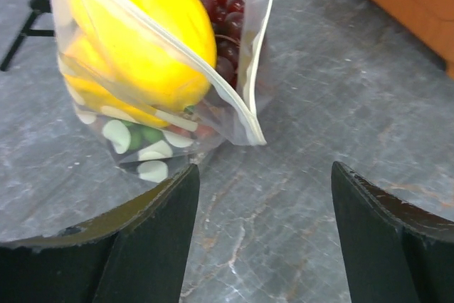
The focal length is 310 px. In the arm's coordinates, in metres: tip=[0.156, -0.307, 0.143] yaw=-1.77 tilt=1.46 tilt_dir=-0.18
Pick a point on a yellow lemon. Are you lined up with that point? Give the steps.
Yellow lemon: at (156, 75)
Spot straight below the gripper: (282, 240)
Offset right in the image ≈ -0.052 m
Offset up in the image ≈ 0.042 m
Image right, in the arm's axes = (cos(yaw), sin(yaw)) = (cos(-1.77), sin(-1.77)) = (-0.198, -0.980)
Image up, in the arm's axes = (-sin(yaw), cos(yaw)) = (0.980, -0.198)
Move = offset right × image right + offset up × image up = -0.052 × (-0.198, -0.980) + 0.042 × (0.980, -0.198) = (0.051, 0.043) m
Goal = tip + move = (0.156, -0.307) + (0.051, 0.043) = (0.207, -0.264) m
Distance to move = √(0.051² + 0.043²) = 0.067 m
Lined up (within 0.02 m)? 0.067 ≥ 0.02, so no
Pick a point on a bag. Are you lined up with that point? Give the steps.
Bag: at (151, 32)
Spot straight below the gripper: (282, 240)
Offset right in the image ≈ -0.048 m
Offset up in the image ≈ 0.049 m
Image right, in the arm's axes = (cos(yaw), sin(yaw)) = (cos(-1.77), sin(-1.77)) = (-0.198, -0.980)
Image up, in the arm's axes = (-sin(yaw), cos(yaw)) = (0.980, -0.198)
Move = offset right × image right + offset up × image up = -0.048 × (-0.198, -0.980) + 0.049 × (0.980, -0.198) = (0.058, 0.037) m
Goal = tip + move = (0.156, -0.307) + (0.058, 0.037) = (0.214, -0.270) m
Distance to move = √(0.058² + 0.037²) = 0.069 m
Lined up (within 0.02 m)? 0.069 ≥ 0.02, so no
